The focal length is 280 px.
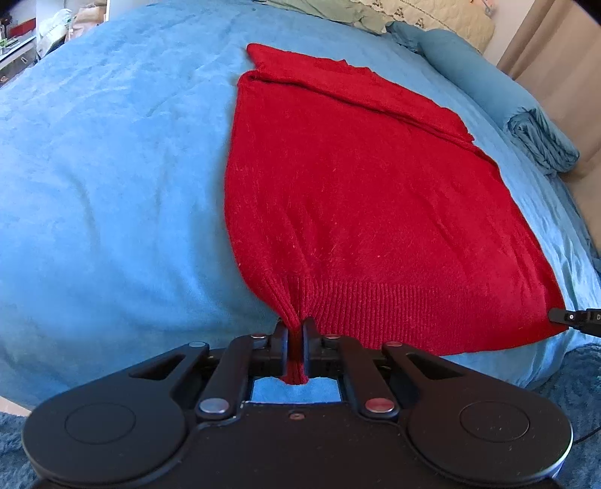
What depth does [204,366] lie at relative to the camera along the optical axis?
0.278 ft

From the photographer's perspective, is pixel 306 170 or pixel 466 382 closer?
pixel 466 382

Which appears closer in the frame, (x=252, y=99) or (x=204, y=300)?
(x=204, y=300)

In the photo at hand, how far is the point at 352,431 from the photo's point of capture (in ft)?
0.169

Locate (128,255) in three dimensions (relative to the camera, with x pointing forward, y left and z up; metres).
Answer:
(0.141, 0.099, 0.002)

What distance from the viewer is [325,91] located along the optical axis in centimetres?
31.7

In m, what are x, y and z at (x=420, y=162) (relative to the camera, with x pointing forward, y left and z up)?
(0.295, -0.146, 0.115)

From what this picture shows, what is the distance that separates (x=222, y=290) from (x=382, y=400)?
112 millimetres

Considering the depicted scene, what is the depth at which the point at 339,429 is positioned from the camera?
53 millimetres

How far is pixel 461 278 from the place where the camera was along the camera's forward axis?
202 millimetres

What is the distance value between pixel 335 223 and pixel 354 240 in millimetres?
18

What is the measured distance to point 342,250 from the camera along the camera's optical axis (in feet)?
0.604

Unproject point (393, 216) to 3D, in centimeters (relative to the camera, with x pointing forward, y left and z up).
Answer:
(22.1, -8.0, 3.5)

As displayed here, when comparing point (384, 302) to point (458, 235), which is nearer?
point (384, 302)

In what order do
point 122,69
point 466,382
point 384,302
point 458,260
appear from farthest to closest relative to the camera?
point 122,69 → point 458,260 → point 384,302 → point 466,382

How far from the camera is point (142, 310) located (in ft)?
0.428

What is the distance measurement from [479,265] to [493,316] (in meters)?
0.052

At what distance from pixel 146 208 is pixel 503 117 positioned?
0.944 meters

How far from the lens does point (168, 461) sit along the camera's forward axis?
0.130ft

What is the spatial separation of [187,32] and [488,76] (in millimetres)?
937

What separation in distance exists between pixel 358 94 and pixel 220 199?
0.967ft

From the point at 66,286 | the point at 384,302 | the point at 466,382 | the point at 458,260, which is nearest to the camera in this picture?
the point at 466,382

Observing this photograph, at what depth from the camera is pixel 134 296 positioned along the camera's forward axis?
0.433ft
